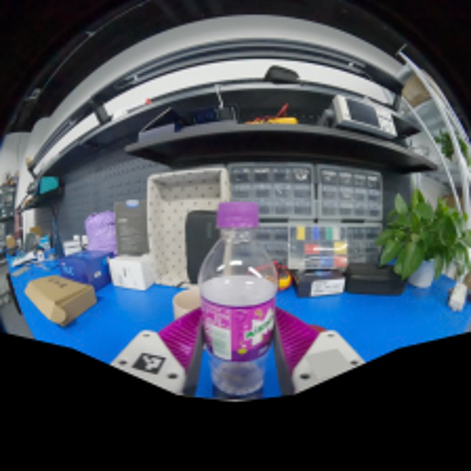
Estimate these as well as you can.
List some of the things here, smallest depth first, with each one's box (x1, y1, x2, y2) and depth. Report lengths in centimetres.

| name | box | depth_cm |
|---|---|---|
| beige cup | [172, 286, 202, 320] | 32.1 |
| black case | [345, 263, 406, 296] | 39.0 |
| black box | [292, 269, 345, 299] | 44.2 |
| black case | [292, 269, 345, 299] | 44.9 |
| white box | [109, 254, 156, 290] | 49.7 |
| black case | [185, 210, 219, 284] | 50.5 |
| black box | [114, 200, 149, 257] | 57.0 |
| purple bag | [84, 210, 118, 254] | 57.6 |
| beige storage basket | [147, 168, 229, 286] | 58.7 |

